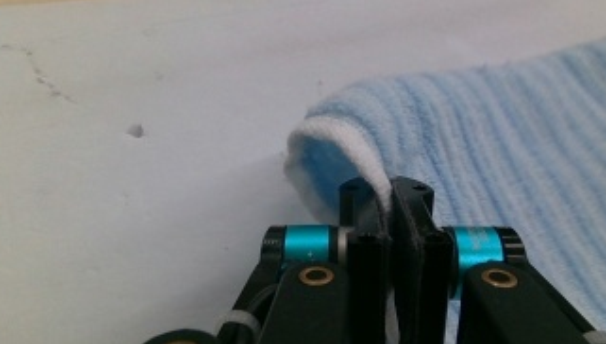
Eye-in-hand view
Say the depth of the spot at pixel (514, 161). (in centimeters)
Roughly 17.0 cm.
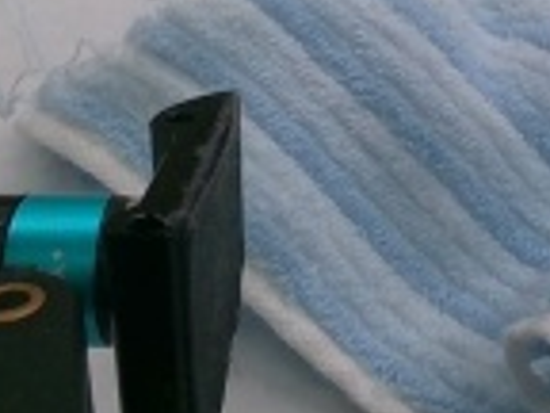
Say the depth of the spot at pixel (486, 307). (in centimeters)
Roughly 13.6 cm.
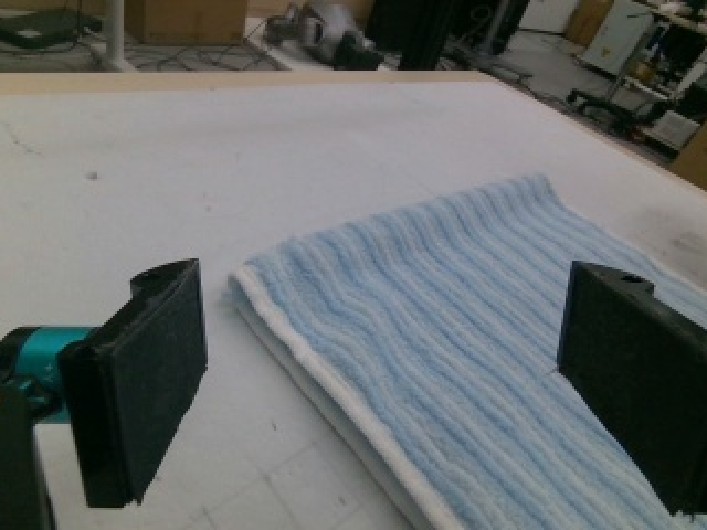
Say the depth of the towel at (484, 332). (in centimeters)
Roughly 22.7 cm.
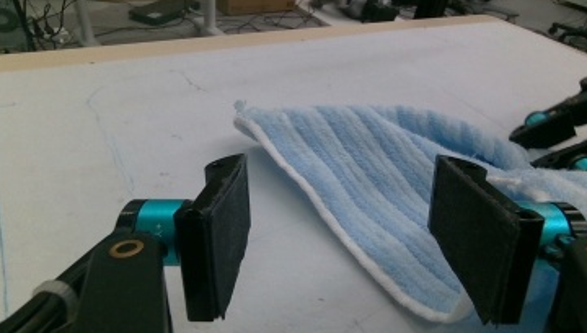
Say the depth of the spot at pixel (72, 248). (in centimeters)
Roughly 15.5 cm.
